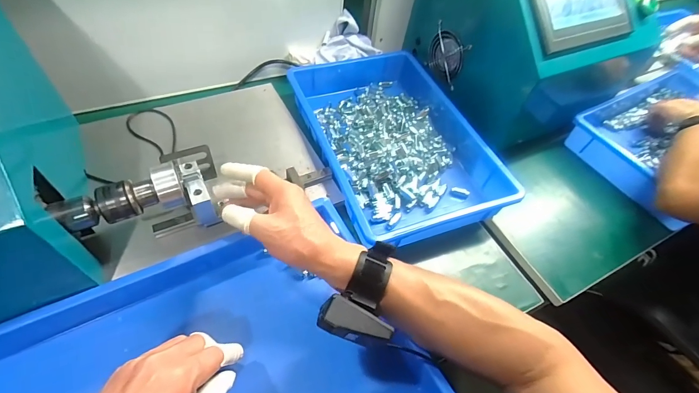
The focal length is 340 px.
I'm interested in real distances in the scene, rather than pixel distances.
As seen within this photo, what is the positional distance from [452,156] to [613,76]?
1.261ft

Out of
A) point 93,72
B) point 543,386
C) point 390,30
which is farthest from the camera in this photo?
point 390,30

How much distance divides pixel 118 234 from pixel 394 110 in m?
0.466

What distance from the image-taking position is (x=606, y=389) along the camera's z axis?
1.001ft

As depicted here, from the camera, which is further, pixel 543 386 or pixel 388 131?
pixel 388 131

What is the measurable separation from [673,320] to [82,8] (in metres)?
1.059

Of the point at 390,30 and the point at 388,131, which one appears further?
the point at 390,30

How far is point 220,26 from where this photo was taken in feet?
1.865

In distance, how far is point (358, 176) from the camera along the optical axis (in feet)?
1.690

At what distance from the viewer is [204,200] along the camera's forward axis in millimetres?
378

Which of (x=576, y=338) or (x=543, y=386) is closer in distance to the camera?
(x=543, y=386)

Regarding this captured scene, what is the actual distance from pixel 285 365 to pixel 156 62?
1.655ft

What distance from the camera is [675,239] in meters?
0.615

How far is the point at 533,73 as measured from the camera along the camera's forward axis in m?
0.485

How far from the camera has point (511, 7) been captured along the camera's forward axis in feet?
1.567

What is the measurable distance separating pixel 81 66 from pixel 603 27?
0.774m

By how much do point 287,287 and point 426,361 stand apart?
7.08 inches

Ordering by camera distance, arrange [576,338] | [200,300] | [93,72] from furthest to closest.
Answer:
1. [576,338]
2. [93,72]
3. [200,300]

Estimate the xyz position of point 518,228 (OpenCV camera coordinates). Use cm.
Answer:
(25.4, 4.9, 52.3)

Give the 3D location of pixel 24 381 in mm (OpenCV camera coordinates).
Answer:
(-322, 183, 332)

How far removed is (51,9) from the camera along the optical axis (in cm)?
44.3

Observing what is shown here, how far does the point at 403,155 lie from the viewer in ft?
1.763

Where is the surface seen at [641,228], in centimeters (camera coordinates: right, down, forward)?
(47.5, 5.2, 57.2)
